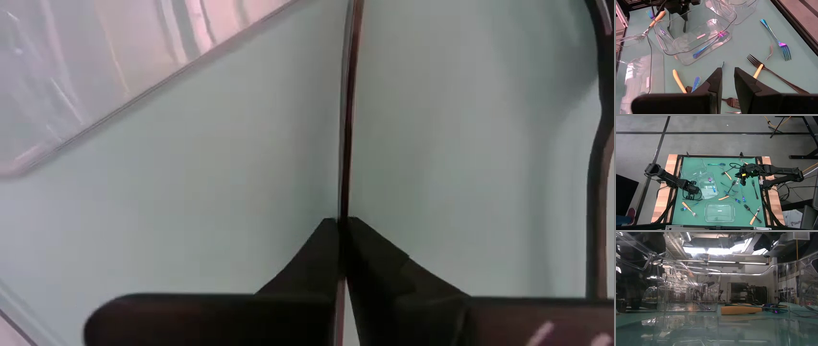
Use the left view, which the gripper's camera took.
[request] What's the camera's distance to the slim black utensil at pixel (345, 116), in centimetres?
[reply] about 10 cm
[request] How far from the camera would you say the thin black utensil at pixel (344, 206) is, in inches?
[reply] about 4 in
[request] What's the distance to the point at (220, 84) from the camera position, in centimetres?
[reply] about 10 cm
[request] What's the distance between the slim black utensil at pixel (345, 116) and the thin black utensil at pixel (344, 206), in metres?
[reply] about 0.03 m
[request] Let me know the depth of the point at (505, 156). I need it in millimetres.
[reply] about 97 mm
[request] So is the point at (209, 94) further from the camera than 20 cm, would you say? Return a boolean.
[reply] false
